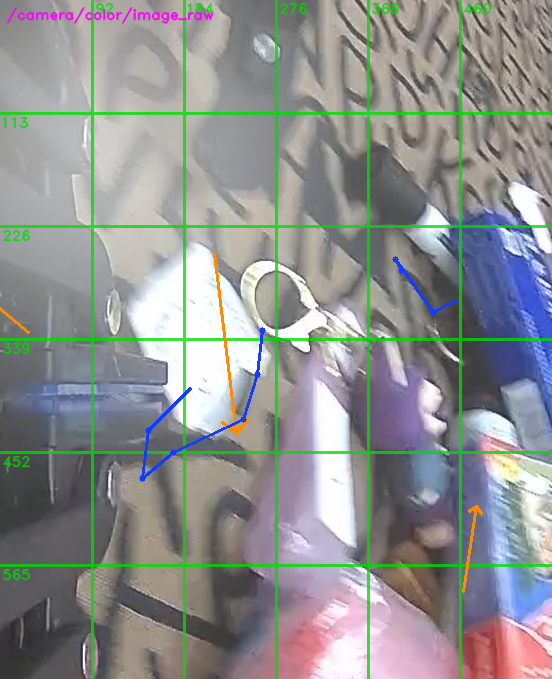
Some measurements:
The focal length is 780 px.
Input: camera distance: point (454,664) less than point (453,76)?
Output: Yes.
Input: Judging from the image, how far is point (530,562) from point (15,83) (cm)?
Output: About 21.0 cm.
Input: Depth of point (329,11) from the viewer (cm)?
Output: About 30.7 cm.
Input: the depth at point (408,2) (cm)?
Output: About 37.7 cm.
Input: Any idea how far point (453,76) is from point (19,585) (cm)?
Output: About 38.4 cm.
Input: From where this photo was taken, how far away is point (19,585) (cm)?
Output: About 7.5 cm.
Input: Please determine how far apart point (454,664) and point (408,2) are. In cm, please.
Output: About 31.5 cm.
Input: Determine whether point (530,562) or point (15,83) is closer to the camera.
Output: Point (15,83).
